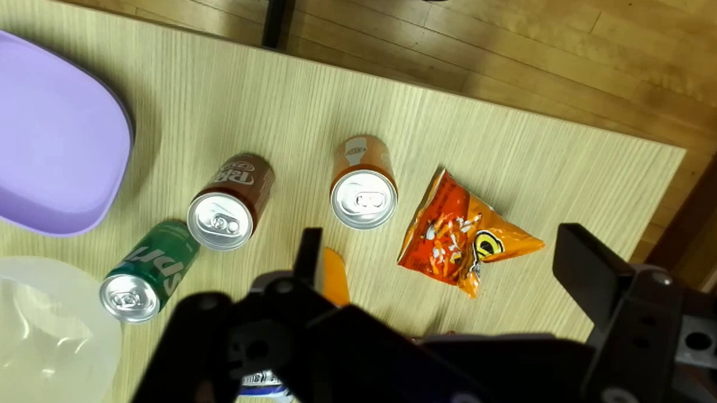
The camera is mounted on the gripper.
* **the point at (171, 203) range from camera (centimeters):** 47
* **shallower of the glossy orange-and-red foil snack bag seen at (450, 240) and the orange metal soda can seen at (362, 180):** orange metal soda can
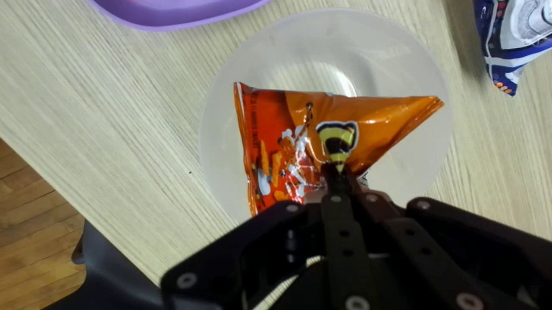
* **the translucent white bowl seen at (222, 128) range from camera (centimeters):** 31
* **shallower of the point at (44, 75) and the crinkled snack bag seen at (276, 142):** crinkled snack bag seen at (276, 142)
